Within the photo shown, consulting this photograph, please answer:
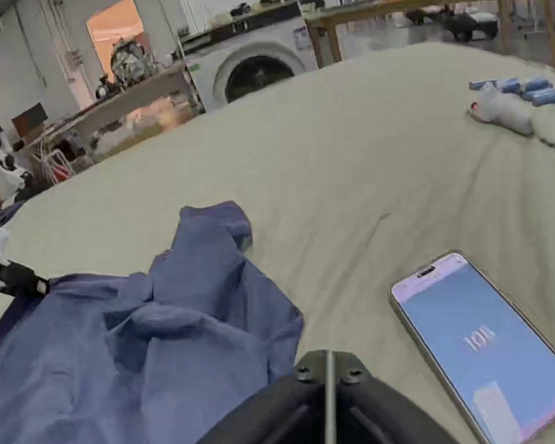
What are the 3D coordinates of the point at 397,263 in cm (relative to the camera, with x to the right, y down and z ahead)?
(10.3, 3.7, 26.2)

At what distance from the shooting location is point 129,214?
0.56 metres

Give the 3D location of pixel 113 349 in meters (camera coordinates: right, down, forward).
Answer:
(-0.144, 0.108, 0.243)

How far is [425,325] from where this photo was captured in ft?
0.67

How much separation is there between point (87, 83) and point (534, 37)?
25.068 ft

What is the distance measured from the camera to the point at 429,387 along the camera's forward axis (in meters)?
0.17

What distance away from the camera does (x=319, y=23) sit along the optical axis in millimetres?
1333

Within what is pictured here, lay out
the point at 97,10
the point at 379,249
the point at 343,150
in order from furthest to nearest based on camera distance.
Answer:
the point at 97,10 → the point at 343,150 → the point at 379,249

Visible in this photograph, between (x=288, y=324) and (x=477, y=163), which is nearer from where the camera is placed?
(x=288, y=324)

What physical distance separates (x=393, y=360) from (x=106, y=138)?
233.0cm

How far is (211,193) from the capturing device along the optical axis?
499mm

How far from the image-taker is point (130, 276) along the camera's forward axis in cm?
37.2

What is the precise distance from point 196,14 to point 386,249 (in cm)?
738.4

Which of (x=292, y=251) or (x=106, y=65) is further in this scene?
(x=106, y=65)

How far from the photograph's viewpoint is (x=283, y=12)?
125.9 centimetres

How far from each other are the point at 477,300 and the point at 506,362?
0.177 feet

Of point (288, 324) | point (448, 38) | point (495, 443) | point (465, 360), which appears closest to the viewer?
point (495, 443)

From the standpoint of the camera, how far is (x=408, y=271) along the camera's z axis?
25.2cm

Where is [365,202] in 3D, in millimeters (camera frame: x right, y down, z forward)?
(97, -21, 343)

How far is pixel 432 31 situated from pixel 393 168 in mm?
5972

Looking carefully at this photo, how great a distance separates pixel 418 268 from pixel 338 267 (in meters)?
0.07

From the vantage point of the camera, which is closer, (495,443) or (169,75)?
(495,443)

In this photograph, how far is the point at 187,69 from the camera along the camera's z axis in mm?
1385
